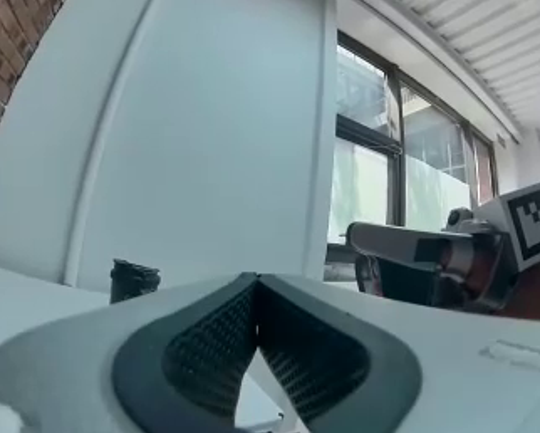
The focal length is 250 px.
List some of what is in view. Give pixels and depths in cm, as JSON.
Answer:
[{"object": "cup", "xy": [135, 277], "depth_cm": 39.3}]

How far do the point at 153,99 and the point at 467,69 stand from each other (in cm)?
291.0

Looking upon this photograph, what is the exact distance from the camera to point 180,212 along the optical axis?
2.895ft

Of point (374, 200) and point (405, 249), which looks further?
point (374, 200)

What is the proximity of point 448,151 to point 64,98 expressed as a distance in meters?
3.244

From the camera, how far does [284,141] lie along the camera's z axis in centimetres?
107.6

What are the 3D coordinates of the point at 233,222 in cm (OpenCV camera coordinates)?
(-13.7, 2.5, 97.6)

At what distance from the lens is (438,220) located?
7.395 feet

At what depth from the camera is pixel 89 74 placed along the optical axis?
692 mm

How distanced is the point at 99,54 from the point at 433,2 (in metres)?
2.434

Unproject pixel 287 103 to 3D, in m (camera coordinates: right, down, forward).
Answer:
(0.088, -0.515, 1.082)

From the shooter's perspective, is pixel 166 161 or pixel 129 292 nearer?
pixel 129 292

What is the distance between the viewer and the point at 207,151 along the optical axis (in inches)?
36.15

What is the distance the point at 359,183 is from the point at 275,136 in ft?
3.043

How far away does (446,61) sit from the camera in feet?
6.004

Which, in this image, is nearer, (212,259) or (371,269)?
(371,269)

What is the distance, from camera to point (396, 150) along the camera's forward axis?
1.849 meters

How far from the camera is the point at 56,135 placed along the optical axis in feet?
2.170
